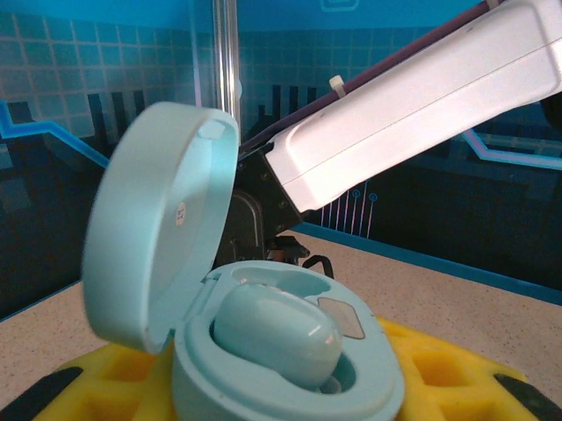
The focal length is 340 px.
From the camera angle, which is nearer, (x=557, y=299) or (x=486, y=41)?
(x=486, y=41)

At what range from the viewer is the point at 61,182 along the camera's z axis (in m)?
0.542

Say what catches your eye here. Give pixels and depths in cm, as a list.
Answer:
- teal charging case [290,386]: 4.7 cm

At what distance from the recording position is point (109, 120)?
0.588 m

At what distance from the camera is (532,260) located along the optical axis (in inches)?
23.16

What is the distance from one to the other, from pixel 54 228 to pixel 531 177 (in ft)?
2.559

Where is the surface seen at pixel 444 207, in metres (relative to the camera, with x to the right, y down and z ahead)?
(0.307, -0.005, 0.638)

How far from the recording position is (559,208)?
544mm

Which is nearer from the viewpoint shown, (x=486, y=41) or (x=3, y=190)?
(x=486, y=41)

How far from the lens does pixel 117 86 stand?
1.923 ft

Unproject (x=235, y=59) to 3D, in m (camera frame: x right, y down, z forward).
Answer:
(-0.100, -0.336, 0.757)

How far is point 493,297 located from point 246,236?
503 millimetres

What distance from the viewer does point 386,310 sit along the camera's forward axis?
51.8 centimetres

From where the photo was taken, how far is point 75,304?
1.708 ft

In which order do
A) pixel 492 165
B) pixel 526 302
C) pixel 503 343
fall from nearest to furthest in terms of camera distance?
pixel 503 343 < pixel 526 302 < pixel 492 165

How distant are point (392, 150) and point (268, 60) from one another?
597mm

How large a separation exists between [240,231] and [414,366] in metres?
0.175

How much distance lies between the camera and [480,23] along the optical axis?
0.181 meters
